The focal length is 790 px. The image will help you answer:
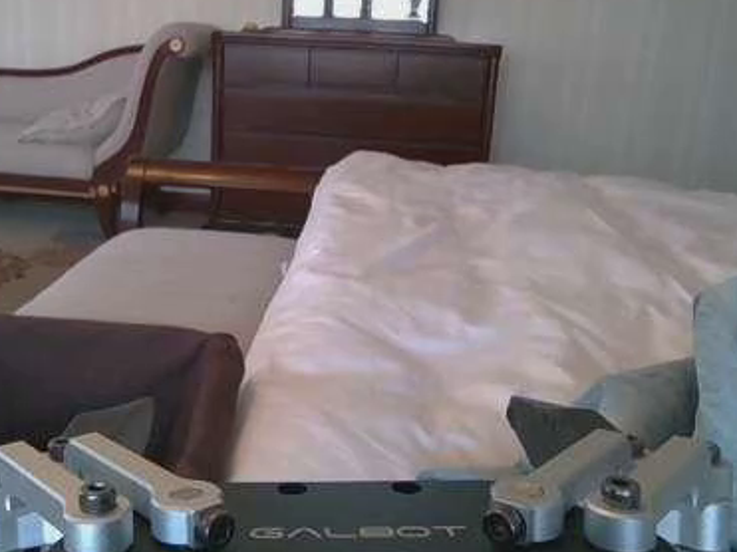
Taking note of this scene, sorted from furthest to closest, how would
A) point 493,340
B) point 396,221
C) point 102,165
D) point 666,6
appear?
point 666,6
point 102,165
point 396,221
point 493,340

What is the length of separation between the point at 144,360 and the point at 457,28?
3209 mm

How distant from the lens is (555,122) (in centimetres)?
366.7

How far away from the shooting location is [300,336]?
0.704m

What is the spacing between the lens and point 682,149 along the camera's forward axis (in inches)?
145.73

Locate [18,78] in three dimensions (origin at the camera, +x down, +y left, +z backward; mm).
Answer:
(-921, 1629, -3466)

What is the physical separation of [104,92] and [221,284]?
2428mm

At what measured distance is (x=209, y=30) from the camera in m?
3.067

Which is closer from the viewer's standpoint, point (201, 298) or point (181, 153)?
point (201, 298)

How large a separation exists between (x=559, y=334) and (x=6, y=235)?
2.827 metres

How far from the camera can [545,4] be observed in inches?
138.29

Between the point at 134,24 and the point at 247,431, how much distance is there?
3.401 meters

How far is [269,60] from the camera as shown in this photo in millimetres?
3113

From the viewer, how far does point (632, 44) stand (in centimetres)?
356.5

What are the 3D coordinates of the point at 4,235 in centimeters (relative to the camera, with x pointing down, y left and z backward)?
(-16.4, 148.0, -305.4)

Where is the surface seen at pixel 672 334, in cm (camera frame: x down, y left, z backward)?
(5.8, -30.2, -82.1)

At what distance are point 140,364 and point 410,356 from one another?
0.238 meters

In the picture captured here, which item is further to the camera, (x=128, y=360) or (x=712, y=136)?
(x=712, y=136)

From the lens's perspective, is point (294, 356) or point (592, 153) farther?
point (592, 153)

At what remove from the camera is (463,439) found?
0.580 meters

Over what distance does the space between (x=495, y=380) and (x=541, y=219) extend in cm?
62.9

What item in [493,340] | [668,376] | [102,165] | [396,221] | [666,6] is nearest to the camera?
[668,376]

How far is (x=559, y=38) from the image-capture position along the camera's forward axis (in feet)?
11.664
